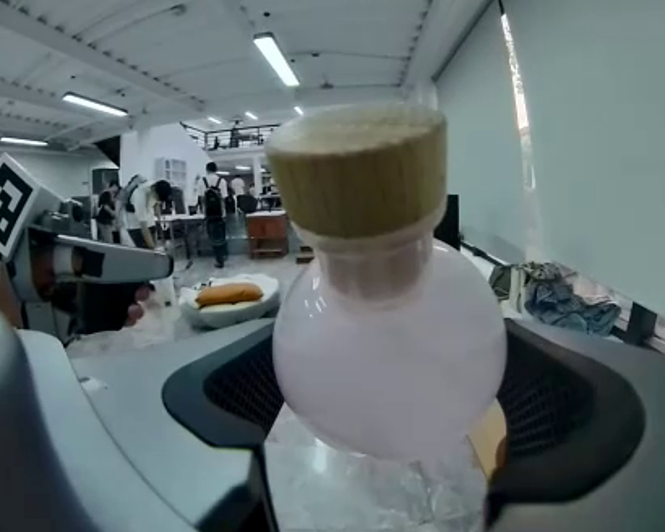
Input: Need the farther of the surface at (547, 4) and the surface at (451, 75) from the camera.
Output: surface at (451, 75)
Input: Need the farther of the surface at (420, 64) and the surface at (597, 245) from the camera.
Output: surface at (420, 64)
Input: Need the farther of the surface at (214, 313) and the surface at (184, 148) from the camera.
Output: surface at (184, 148)
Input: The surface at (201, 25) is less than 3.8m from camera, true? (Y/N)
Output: Y
